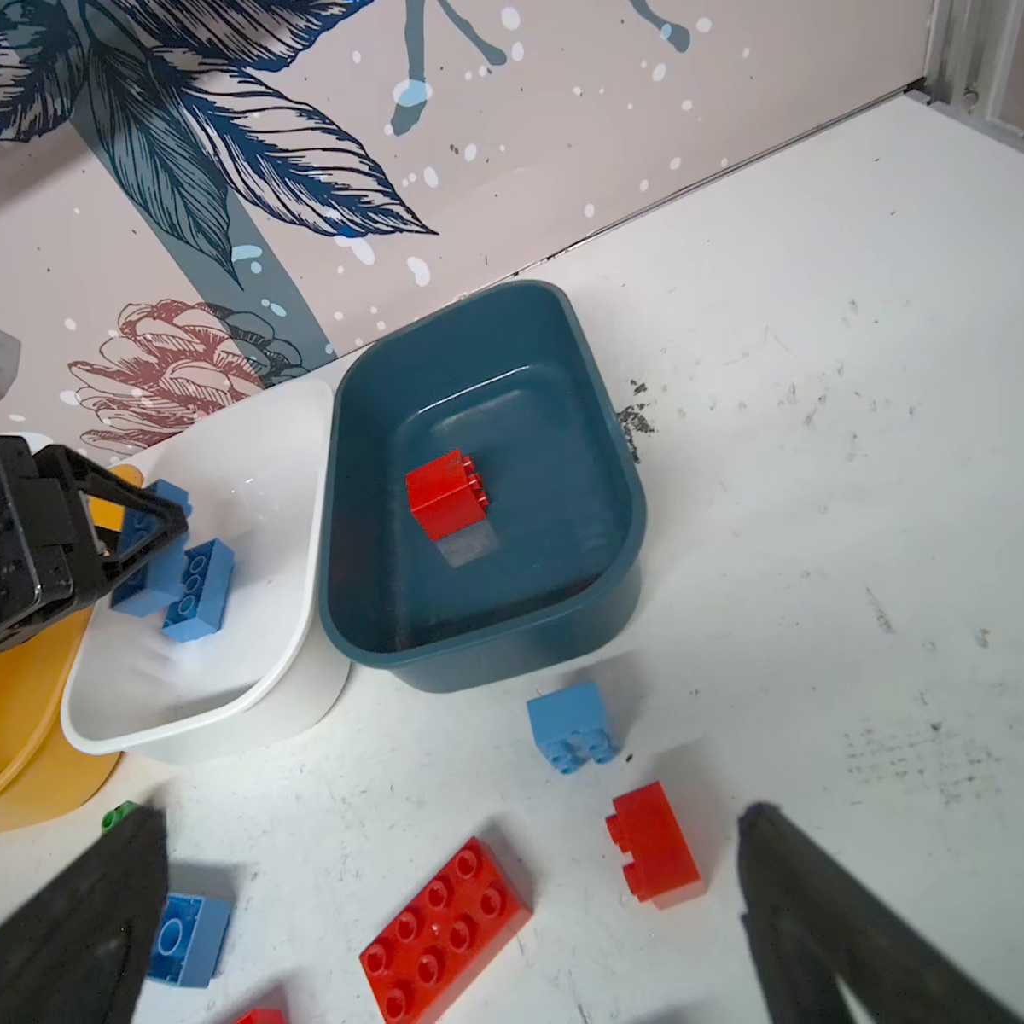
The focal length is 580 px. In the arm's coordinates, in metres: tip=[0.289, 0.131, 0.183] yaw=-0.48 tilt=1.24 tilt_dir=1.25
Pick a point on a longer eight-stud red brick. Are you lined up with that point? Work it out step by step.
Longer eight-stud red brick: pixel (444, 922)
Spot straight below the gripper: (643, 954)
Gap right in the image: about -0.072 m
Gap up in the image: about 0.012 m
Image right, in the arm's axes = (cos(yaw), sin(yaw)) = (cos(-0.48), sin(-0.48)) = (0.887, -0.462)
Image up, in the arm's axes = (-sin(yaw), cos(yaw)) = (0.462, 0.887)
Move = gap right * image right + gap up * image up = -0.072 * (0.887, -0.462) + 0.012 * (0.462, 0.887) = (-0.058, 0.044) m
Goal = tip + move = (0.289, 0.131) + (-0.058, 0.044) = (0.231, 0.175) m
Distance to move = sqrt((-0.058)^2 + 0.044^2) = 0.073 m
Lined up (within 0.02 m)? 0.073 >= 0.02, so no
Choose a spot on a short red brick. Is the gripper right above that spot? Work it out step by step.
Short red brick: pixel (657, 856)
Spot straight below the gripper: (643, 954)
Gap right in the image: about 0.016 m
Gap up in the image: about 0.023 m
Image right, in the arm's axes = (cos(yaw), sin(yaw)) = (cos(-0.48), sin(-0.48)) = (0.887, -0.462)
Image up, in the arm's axes = (-sin(yaw), cos(yaw)) = (0.462, 0.887)
Move = gap right * image right + gap up * image up = 0.016 * (0.887, -0.462) + 0.023 * (0.462, 0.887) = (0.025, 0.013) m
Goal = tip + move = (0.289, 0.131) + (0.025, 0.013) = (0.314, 0.144) m
Distance to move = sqrt(0.025^2 + 0.013^2) = 0.028 m
Lined up (within 0.02 m)? 0.028 >= 0.02, so no
